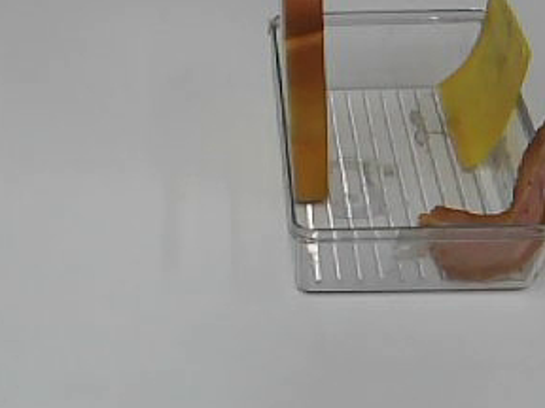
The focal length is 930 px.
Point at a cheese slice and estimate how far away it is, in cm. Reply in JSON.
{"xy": [481, 93], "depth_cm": 54.3}
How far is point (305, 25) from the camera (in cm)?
44.8
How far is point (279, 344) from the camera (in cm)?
45.4
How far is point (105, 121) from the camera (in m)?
0.567
